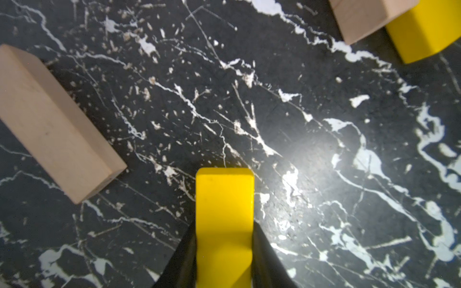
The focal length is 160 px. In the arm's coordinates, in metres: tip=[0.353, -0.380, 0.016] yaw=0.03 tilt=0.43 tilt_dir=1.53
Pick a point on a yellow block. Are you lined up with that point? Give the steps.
Yellow block: at (225, 211)
Spot straight below the gripper: (225, 231)
Error right in the picture ≈ 0.000 m
Error up in the picture ≈ 0.019 m
Picture right, in the arm's axes = (cos(yaw), sin(yaw)) = (cos(0.03), sin(0.03)) = (1.000, 0.030)
Picture up, in the arm's axes = (-sin(yaw), cos(yaw)) = (-0.030, 1.000)
Move = error right · picture right + error up · picture up = 0.000 · (1.000, 0.030) + 0.019 · (-0.030, 1.000) = (-0.001, 0.019) m
New position = tip + move = (0.353, -0.380) + (-0.001, 0.019) = (0.352, -0.361) m
Distance to move = √((-0.001)² + 0.019²) = 0.019 m
Lined up (within 0.02 m)? 0.019 < 0.02, so yes
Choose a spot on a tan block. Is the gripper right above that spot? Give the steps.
Tan block: at (55, 124)
Spot straight below the gripper: (225, 231)
Error right in the picture ≈ -0.081 m
Error up in the picture ≈ 0.058 m
Picture right, in the arm's axes = (cos(yaw), sin(yaw)) = (cos(0.03), sin(0.03)) = (1.000, 0.030)
Picture up, in the arm's axes = (-sin(yaw), cos(yaw)) = (-0.030, 1.000)
Move = error right · picture right + error up · picture up = -0.081 · (1.000, 0.030) + 0.058 · (-0.030, 1.000) = (-0.083, 0.056) m
New position = tip + move = (0.353, -0.380) + (-0.083, 0.056) = (0.270, -0.324) m
Distance to move = √((-0.083)² + 0.056²) = 0.100 m
Lined up (within 0.02 m)? 0.100 ≥ 0.02, so no
